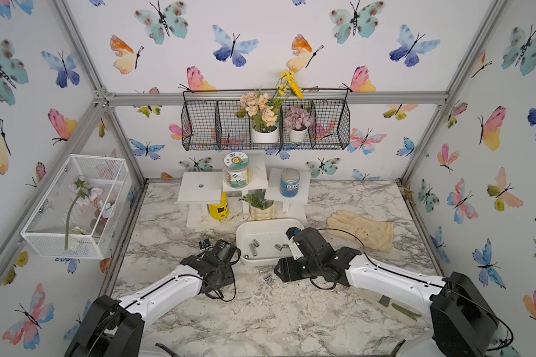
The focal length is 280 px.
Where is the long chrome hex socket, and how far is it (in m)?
(254, 245), 1.009 m
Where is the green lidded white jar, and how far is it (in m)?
(236, 163), 0.841 m
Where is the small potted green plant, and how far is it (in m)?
(260, 209), 1.003 m
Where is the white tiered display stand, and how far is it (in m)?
(198, 190), 0.991 m
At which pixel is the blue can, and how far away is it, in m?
(289, 179), 0.906 m
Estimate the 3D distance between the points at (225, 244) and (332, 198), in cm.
63.2
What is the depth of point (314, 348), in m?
0.81
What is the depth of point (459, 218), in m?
0.94
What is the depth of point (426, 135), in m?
1.07
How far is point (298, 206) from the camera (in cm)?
112.1
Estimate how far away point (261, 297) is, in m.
0.91
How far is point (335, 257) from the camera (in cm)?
63.4
